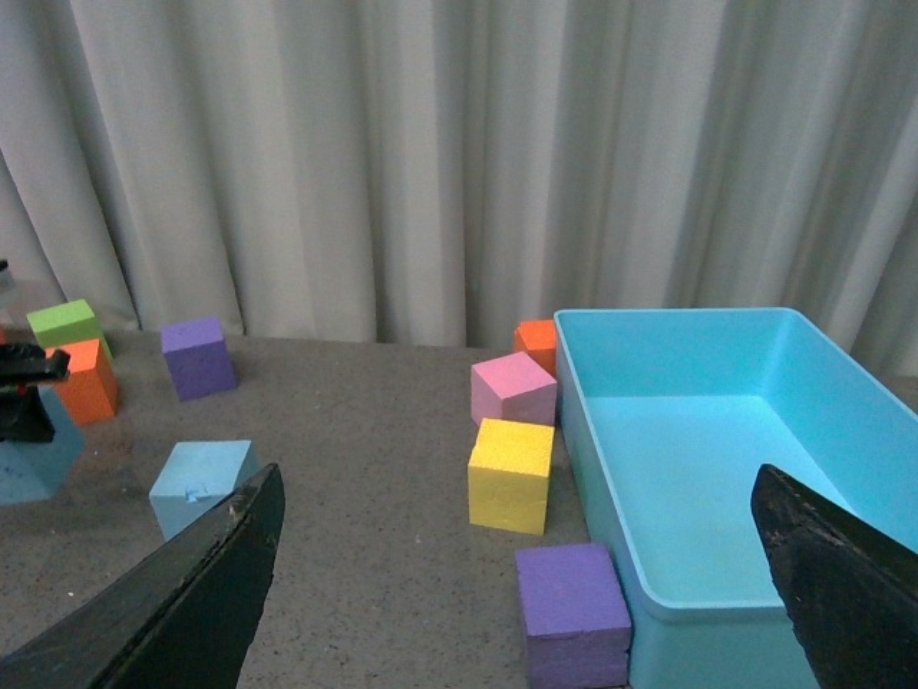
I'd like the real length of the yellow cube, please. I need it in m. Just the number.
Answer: 0.083
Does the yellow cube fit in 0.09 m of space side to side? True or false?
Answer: True
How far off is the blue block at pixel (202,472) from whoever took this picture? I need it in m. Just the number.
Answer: 0.417
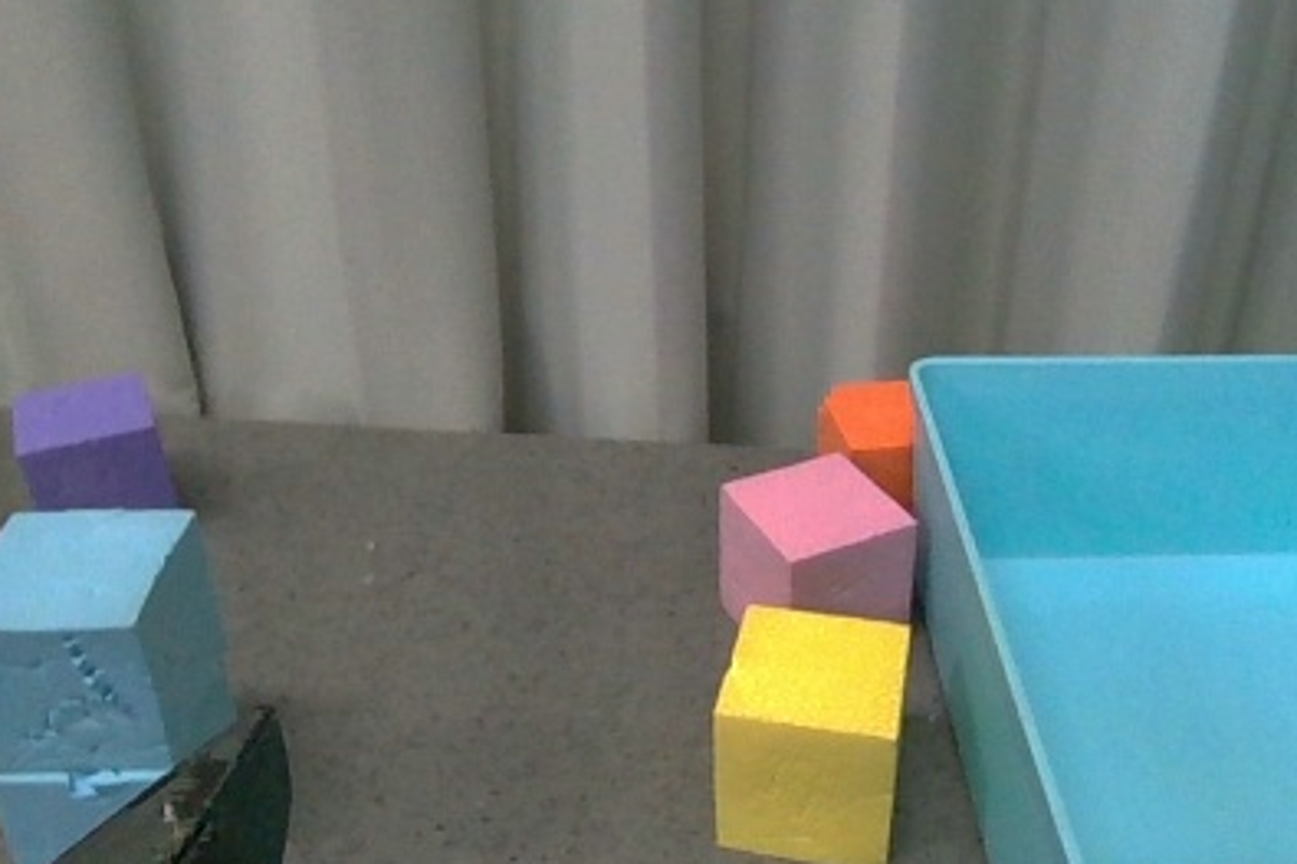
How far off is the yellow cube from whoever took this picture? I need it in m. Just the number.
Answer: 0.424
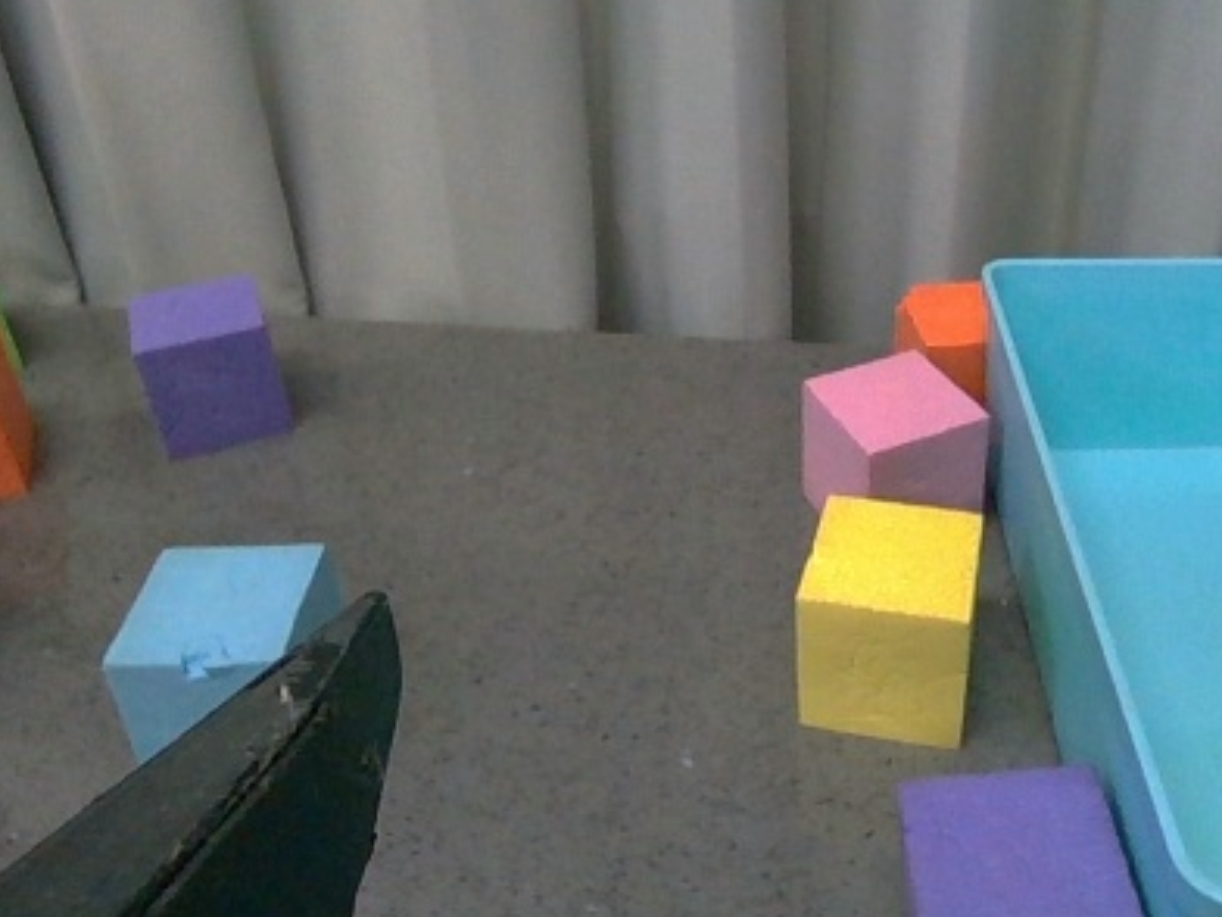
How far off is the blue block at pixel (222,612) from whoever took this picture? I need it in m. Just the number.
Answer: 0.417
